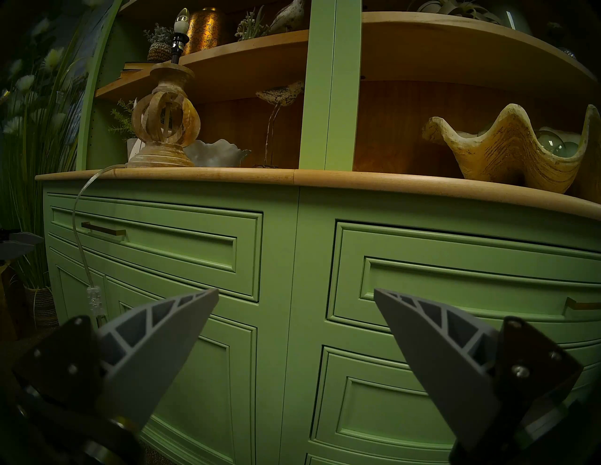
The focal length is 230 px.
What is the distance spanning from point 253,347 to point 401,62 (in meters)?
0.716

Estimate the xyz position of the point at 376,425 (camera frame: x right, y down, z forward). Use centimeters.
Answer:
(12.3, 30.2, 30.3)

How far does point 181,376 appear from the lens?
1.410 ft

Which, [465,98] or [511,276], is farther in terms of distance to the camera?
[465,98]

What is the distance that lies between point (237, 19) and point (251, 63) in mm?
371

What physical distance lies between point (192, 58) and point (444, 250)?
2.267 feet

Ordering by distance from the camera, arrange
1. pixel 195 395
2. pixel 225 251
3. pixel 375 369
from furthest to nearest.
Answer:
1. pixel 195 395
2. pixel 225 251
3. pixel 375 369

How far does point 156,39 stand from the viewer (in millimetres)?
658

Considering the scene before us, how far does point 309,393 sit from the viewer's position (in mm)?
330

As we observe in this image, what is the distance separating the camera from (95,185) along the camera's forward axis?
0.449m

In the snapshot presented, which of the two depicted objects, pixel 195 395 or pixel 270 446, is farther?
pixel 195 395

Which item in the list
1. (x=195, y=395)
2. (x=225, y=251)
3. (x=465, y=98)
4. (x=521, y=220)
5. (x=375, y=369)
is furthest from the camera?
(x=465, y=98)

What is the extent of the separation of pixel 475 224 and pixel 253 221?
28.0cm

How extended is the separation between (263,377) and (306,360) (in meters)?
0.089

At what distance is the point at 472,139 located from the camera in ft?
1.159

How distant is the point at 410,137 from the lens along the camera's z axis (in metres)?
0.623

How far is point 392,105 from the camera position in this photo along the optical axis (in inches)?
24.78

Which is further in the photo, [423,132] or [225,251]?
[423,132]

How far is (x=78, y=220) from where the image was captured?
498 mm

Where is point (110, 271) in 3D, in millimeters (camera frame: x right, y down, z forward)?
(-416, 91, 459)

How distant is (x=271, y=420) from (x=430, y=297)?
0.343 m

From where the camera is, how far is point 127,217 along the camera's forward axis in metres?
0.420

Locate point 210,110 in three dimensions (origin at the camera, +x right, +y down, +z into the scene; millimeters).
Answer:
(-326, -454, 820)
